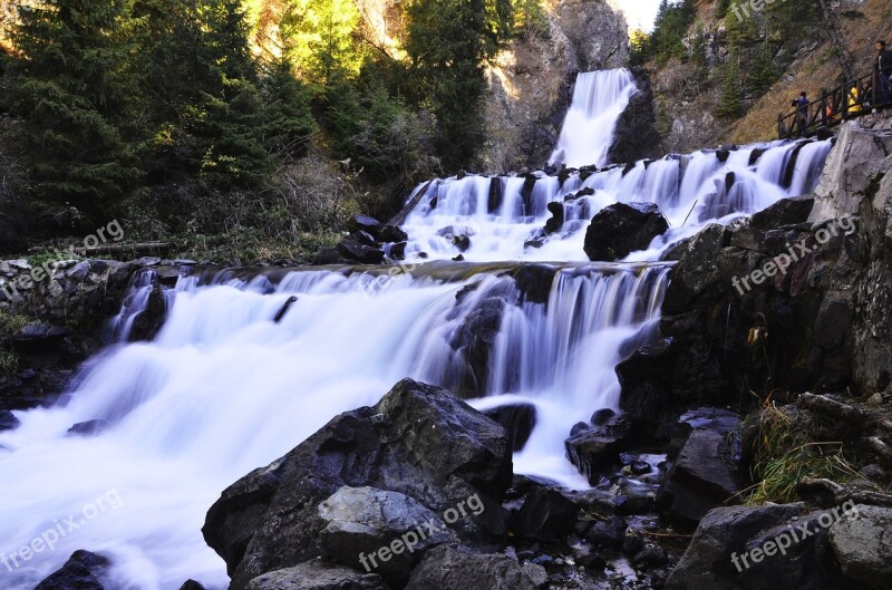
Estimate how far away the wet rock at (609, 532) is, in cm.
414.5
